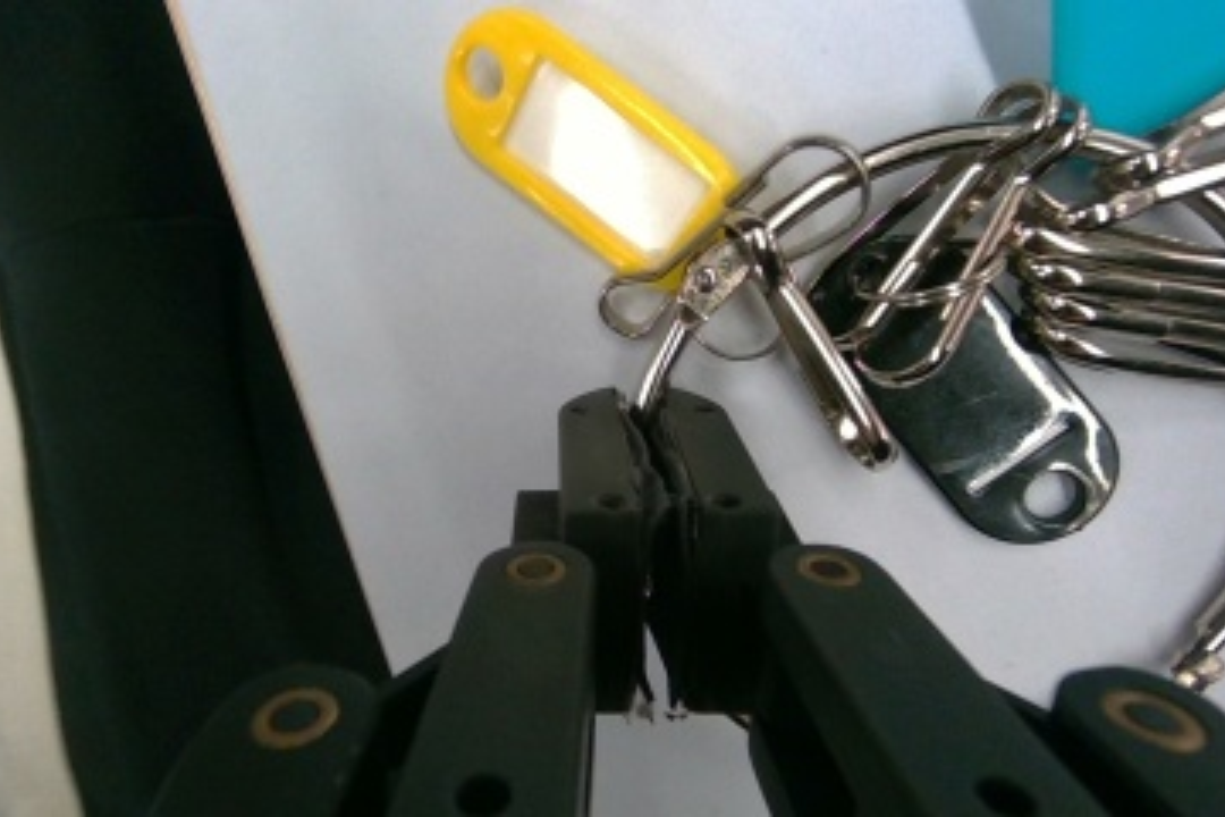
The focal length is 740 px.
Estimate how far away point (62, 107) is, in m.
0.20
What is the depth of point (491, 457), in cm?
11.6
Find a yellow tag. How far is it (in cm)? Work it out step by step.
Pixel: (593, 151)
Edge pixels: (457, 44), (695, 232)
Apparent size = √((695 - 457)² + (232 - 44)²) = 303 px
Real size ≈ 4.4 cm
Depth = focal length · real size / apparent size = 740 · 4.4 / 303 = 10.7 cm
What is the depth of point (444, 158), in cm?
11.2
